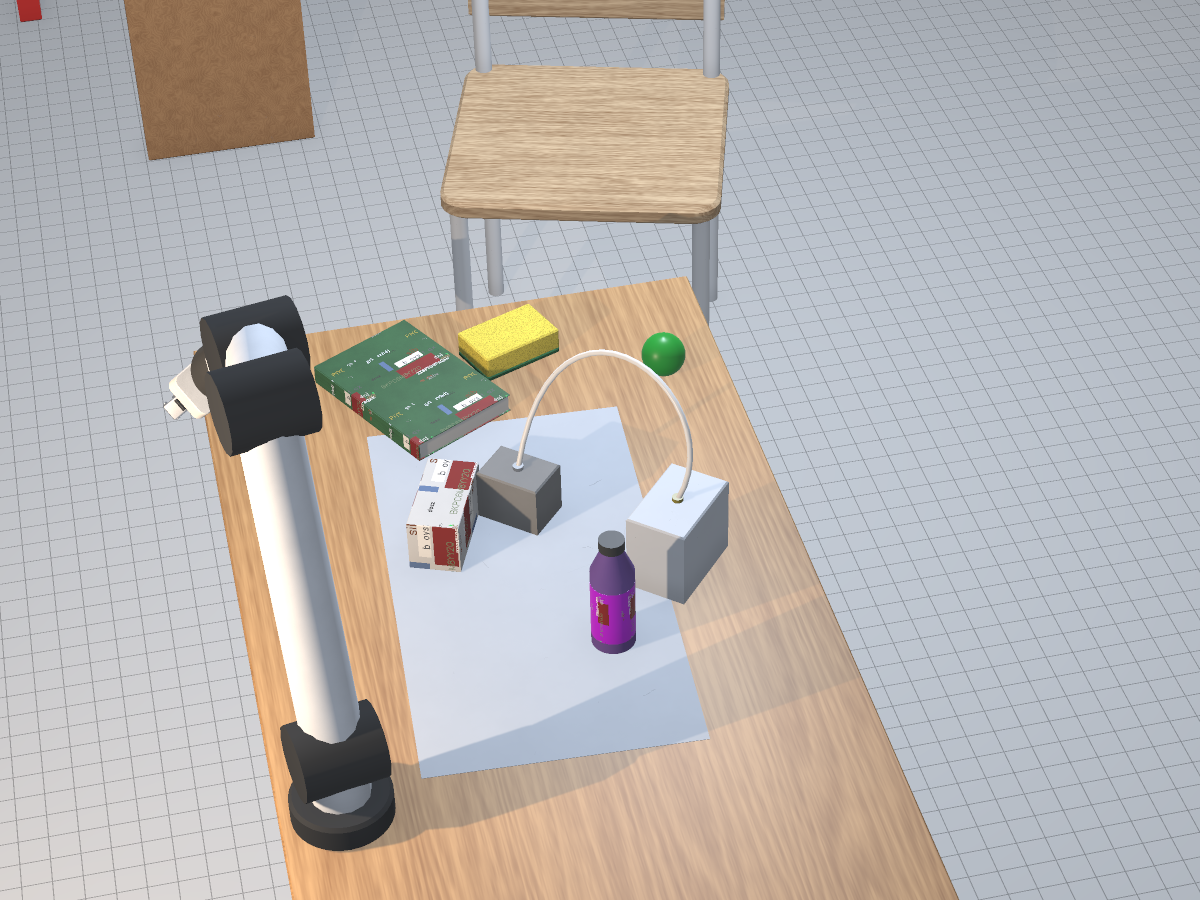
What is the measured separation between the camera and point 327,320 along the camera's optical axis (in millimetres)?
4620

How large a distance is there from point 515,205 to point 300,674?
1.533 meters

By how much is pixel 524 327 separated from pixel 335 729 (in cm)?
85.3

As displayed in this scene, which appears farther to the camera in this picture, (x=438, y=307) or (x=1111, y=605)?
(x=438, y=307)

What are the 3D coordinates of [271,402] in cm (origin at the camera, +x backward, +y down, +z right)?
(-254.8, -4.6, -31.9)

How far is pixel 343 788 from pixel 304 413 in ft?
1.382

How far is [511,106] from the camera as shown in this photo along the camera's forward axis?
4.291m

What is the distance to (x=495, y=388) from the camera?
3.328 meters

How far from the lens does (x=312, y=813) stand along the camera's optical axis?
276.3 centimetres

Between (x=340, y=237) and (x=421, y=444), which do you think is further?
(x=340, y=237)

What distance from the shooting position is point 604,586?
9.593 feet

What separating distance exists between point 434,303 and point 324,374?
1306 mm

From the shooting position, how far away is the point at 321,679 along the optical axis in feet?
8.785

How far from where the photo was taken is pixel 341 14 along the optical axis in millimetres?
5434

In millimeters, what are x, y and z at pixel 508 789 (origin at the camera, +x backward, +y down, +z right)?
(-2832, 366, -99)

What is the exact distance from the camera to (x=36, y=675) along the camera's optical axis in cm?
394.8
